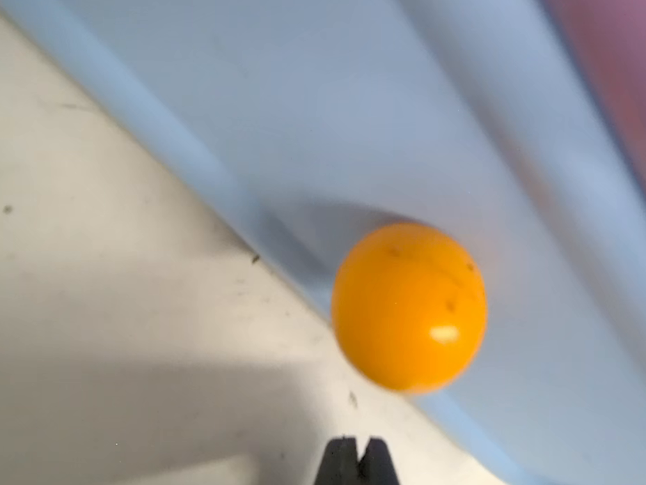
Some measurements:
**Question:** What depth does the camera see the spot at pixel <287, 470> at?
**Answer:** 4.1 inches

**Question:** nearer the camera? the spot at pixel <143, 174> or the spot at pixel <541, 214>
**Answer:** the spot at pixel <541, 214>

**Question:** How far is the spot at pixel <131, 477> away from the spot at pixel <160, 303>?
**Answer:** 1.1 inches

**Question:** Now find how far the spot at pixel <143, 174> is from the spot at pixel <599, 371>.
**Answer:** 3.5 inches

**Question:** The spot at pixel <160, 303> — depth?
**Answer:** 3.5 inches

